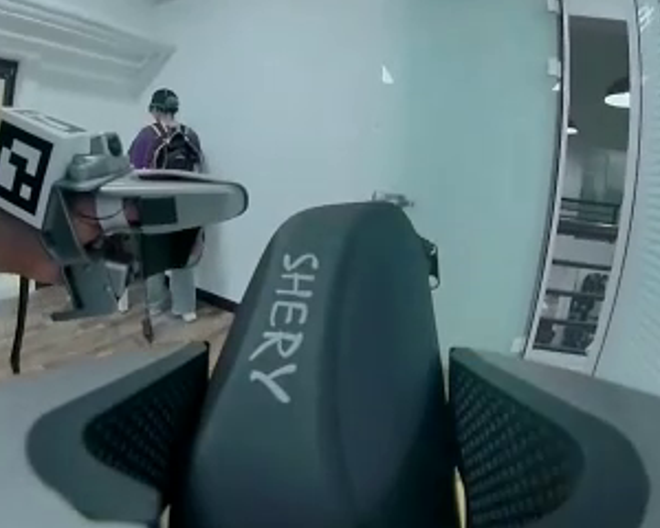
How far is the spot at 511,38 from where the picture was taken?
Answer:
about 125 cm
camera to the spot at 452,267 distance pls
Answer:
about 169 cm
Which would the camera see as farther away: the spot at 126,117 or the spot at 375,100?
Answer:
the spot at 126,117
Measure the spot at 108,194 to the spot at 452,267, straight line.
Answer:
about 169 cm
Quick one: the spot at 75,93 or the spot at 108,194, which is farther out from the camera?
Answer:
the spot at 75,93
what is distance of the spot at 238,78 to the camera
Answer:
about 197 cm
